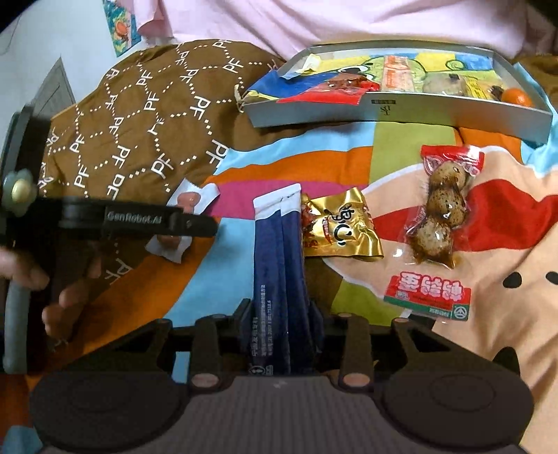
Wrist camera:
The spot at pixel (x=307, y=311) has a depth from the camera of 122 mm.
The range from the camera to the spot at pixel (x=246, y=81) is 338 mm.
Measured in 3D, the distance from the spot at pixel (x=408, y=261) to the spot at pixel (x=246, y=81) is 340 mm.
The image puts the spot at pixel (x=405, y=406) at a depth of 43 mm.
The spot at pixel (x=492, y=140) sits 165 mm from the camera.
